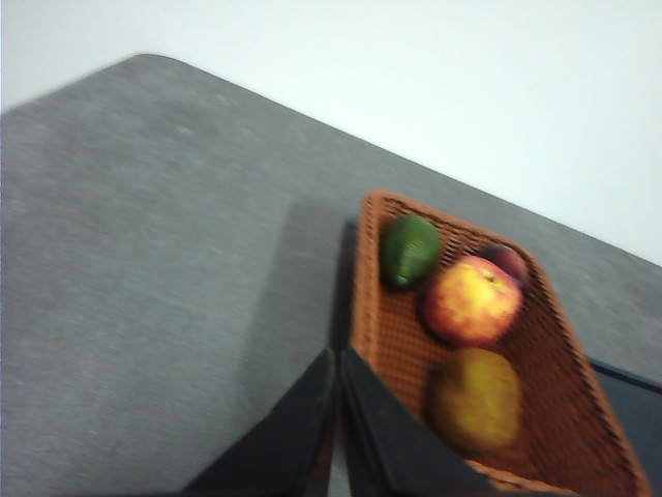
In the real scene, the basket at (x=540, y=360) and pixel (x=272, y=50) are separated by 0.542m, point to point.
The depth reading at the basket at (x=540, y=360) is 0.391m.
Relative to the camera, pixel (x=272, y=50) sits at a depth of 0.677m.
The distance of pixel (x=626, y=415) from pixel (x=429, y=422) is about 0.238m.
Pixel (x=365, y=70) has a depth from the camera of 0.688m.
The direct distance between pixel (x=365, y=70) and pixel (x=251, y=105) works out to 0.173m.
